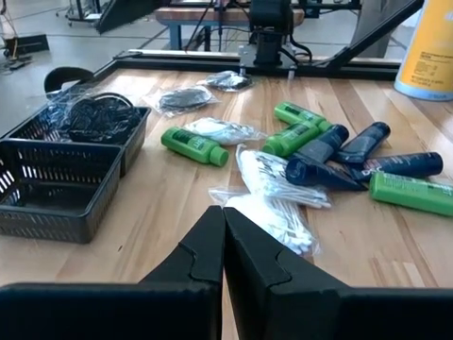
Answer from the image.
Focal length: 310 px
Seen from the camera, is the motion right or left when the hand shifts sideways from where the green tube at (401, 190) is to where the white packet at (226, 132) is? left
Pushing the green tube at (401, 190) from its left side in the image, would it travel toward the edge or the middle of the photo? the edge
